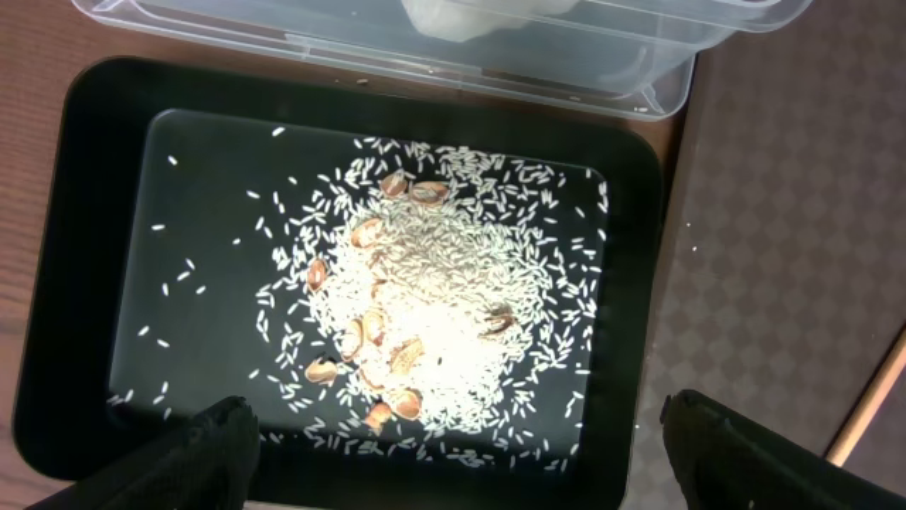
Q1. to get to the black tray seen at (74, 437), which way does the gripper go and how far on each axis
A rough figure will do.
A1. Left 18 cm, then down 10 cm, then forward 8 cm.

